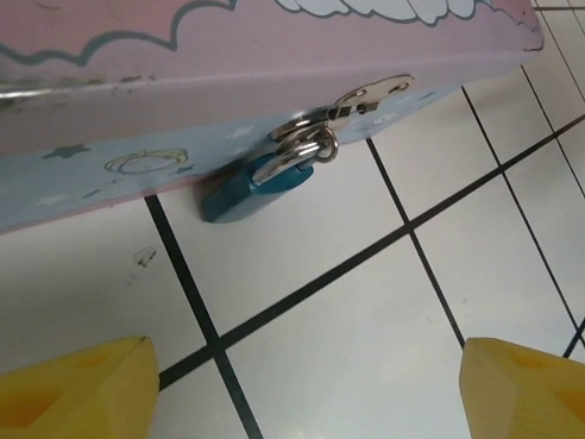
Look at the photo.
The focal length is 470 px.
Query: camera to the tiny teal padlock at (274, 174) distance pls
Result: 11.6 cm
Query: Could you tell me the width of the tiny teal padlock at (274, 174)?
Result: 1.2 cm
